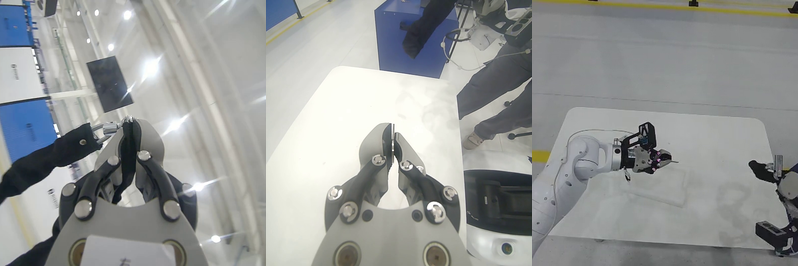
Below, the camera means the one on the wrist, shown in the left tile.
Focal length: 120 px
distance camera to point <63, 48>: 169 inches
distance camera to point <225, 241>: 154 inches
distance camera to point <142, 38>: 135 inches
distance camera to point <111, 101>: 144 inches
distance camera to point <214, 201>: 152 inches
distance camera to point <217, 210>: 152 inches
